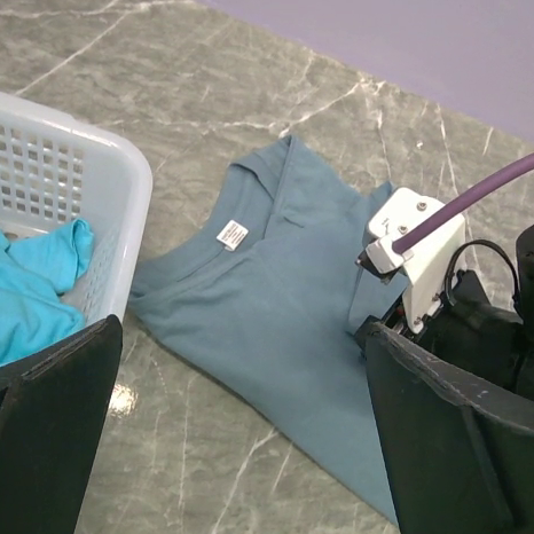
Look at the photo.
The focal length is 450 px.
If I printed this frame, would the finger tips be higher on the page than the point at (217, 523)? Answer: Yes.
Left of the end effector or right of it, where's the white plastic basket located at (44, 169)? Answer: Left.
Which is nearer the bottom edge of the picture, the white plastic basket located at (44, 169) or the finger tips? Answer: The finger tips.
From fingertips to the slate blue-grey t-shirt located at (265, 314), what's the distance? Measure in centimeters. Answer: 26cm.
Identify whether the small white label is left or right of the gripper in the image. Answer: Left.
